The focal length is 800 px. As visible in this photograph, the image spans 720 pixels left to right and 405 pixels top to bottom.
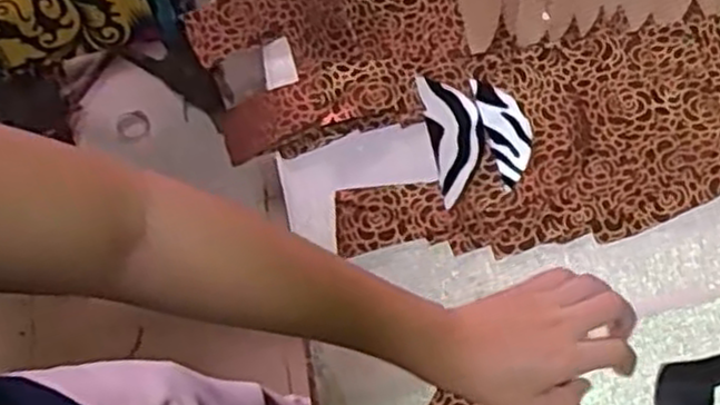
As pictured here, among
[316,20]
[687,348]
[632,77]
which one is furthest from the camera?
[316,20]

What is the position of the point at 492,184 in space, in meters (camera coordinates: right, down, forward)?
(0.099, -0.014, 0.585)

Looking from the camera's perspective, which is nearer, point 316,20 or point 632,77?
point 632,77

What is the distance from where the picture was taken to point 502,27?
0.613 meters

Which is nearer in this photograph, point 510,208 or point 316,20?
point 510,208

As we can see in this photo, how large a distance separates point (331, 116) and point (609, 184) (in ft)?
0.716

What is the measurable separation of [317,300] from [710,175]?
0.309m

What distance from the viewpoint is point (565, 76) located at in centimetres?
59.8

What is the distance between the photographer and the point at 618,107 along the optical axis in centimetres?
58.4

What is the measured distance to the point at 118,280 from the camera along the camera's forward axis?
0.406 meters

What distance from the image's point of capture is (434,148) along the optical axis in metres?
0.606

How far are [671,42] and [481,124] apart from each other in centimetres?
16.3

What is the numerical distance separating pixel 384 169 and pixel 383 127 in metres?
0.034

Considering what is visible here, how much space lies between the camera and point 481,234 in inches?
22.89

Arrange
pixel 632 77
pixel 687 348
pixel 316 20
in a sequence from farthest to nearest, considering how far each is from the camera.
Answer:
pixel 316 20, pixel 632 77, pixel 687 348

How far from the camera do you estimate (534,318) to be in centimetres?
48.6

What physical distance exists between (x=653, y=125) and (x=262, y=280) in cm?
31.9

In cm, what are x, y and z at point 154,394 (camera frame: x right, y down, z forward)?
(-14.5, 13.8, 61.6)

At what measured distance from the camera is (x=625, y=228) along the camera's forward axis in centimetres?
56.3

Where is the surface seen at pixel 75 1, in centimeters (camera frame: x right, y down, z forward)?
(-39.1, -28.3, 118.7)

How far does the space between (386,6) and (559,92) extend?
0.158 meters

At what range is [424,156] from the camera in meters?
0.606
